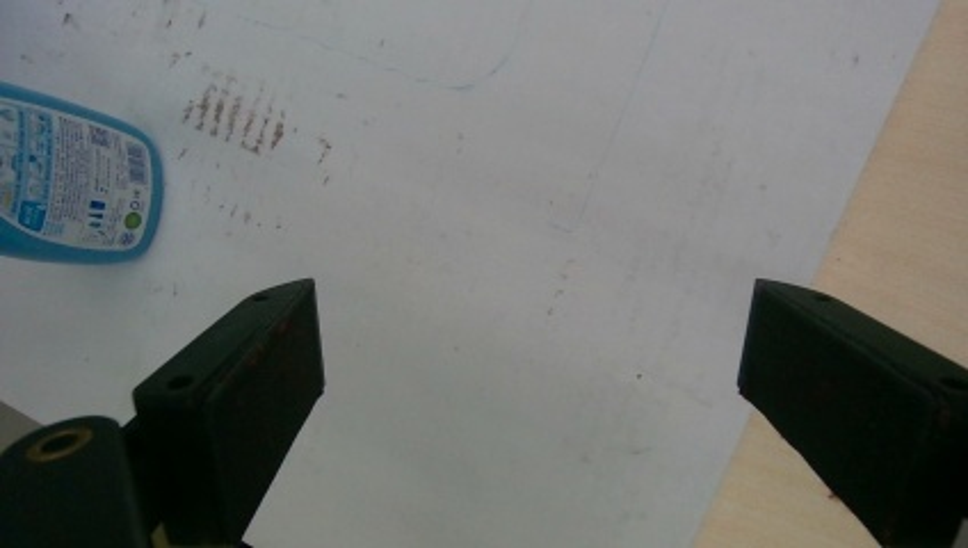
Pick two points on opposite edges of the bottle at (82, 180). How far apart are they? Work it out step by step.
Real size ≈ 8.4 cm
Edges: (82, 108), (82, 261)
Apparent size = 261 - 108 = 153 px
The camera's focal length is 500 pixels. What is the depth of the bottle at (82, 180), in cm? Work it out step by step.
Depth = focal length × real size / apparent size = 500 × 8.4 / 153 = 27.5 cm
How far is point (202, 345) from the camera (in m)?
0.072
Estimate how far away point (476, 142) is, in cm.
28.5
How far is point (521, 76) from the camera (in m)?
0.282
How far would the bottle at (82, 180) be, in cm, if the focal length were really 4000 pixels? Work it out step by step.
Depth = focal length × real size / apparent size = 4000 × 8.4 / 153 = 219.6 cm
